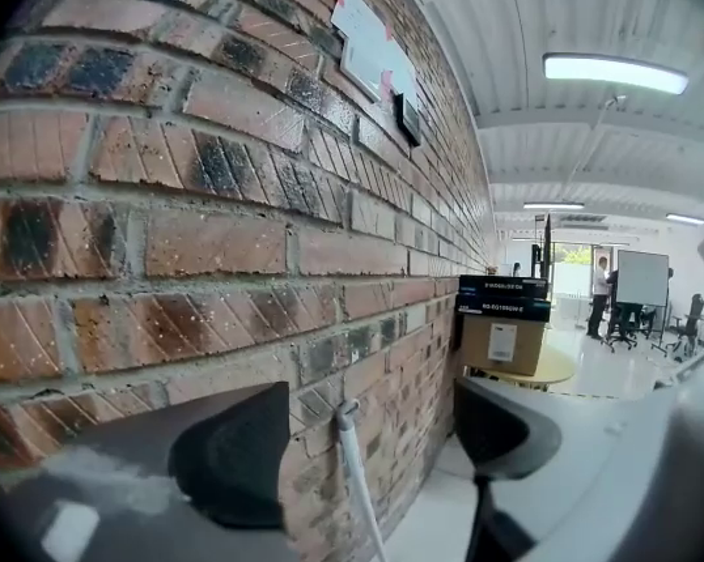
**Question:** Between the spot at pixel (335, 173) and the spot at pixel (435, 424), how much farther out is the latter, in cm?
**Answer:** Depth difference is 47.1 centimeters.

**Question:** What depth does the camera see the spot at pixel (310, 241) at, in cm?
**Answer:** That's 19.8 centimeters.

**Question:** Compute the depth of the spot at pixel (476, 224) in camera coordinates. (in cm)
**Answer:** It's 117.7 centimeters away.

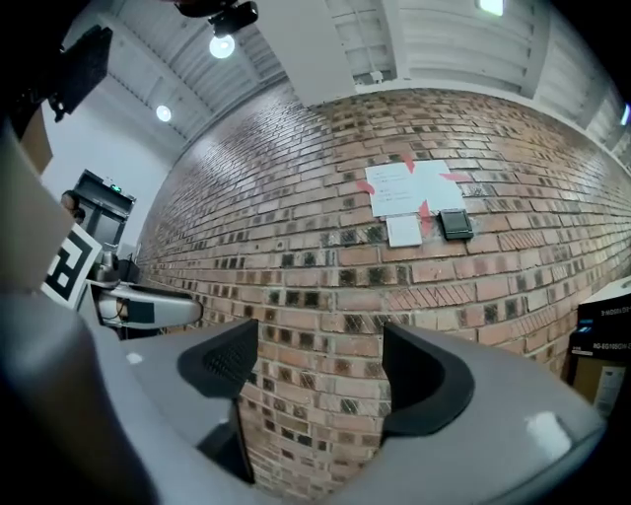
**Question:** Between the spot at pixel (251, 269) and the spot at pixel (226, 164), how much farther out is the latter, in cm?
**Answer:** Depth difference is 48.1 centimeters.

**Question:** What depth does the camera see the spot at pixel (372, 298) at, in cm?
**Answer:** That's 36.0 centimeters.

**Question:** Compute the depth of the spot at pixel (249, 263) in camera coordinates. (in cm)
**Answer:** It's 55.3 centimeters away.

